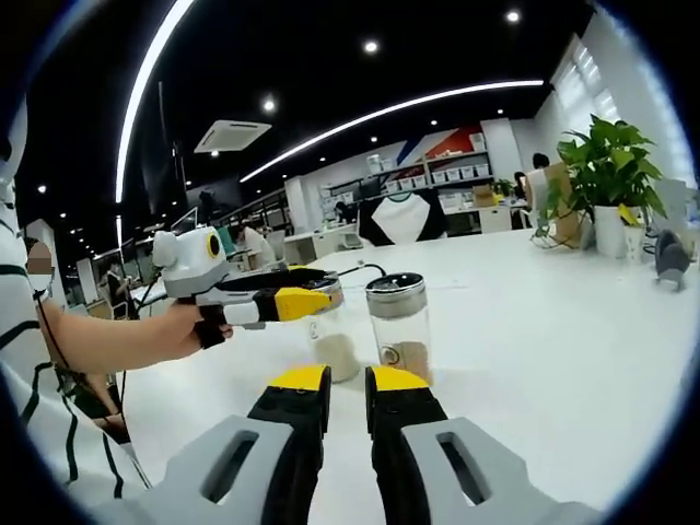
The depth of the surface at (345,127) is 3.56 m.
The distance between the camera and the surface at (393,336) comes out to 0.19 m.
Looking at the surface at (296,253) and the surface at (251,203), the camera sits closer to the surface at (296,253).
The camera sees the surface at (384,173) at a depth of 5.17 m.
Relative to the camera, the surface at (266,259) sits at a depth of 2.50 m.
